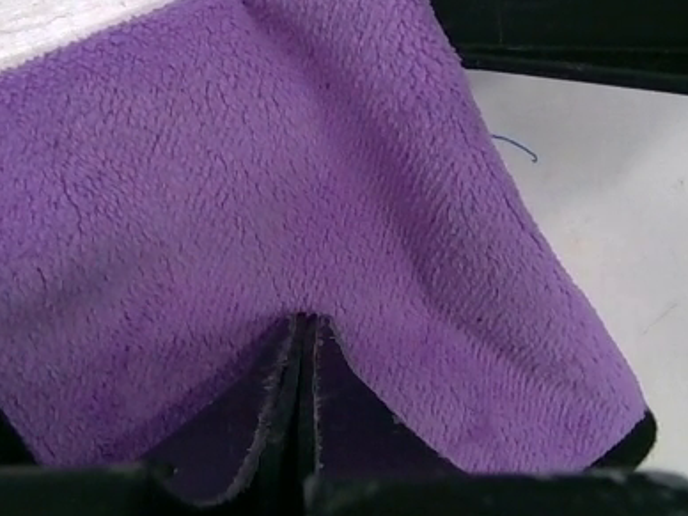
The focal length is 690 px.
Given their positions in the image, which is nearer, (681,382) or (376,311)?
(376,311)

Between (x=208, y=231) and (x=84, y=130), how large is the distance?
2.8 cm

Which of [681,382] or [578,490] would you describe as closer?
[578,490]

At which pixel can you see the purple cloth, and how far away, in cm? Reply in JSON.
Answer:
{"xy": [215, 194], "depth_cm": 12.9}

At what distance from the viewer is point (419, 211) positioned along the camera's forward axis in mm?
139

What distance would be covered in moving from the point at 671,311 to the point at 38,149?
18.6 cm

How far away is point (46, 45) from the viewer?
13.4 centimetres

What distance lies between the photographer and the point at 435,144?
0.432ft

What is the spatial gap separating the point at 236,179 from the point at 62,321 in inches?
1.56

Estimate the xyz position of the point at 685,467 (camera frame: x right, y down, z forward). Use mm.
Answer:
(105, 64, 215)

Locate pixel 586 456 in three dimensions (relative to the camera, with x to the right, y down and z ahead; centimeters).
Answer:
(5.3, 4.3, 15.3)

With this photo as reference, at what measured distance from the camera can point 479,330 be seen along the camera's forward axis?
14.9cm

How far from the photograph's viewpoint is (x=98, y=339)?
0.12 metres

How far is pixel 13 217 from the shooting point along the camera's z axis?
112 mm

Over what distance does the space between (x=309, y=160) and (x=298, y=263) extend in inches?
0.80

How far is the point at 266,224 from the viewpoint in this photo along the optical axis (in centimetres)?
13.4

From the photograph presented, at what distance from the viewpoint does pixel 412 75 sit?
12.8 centimetres

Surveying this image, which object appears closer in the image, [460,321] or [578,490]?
[578,490]
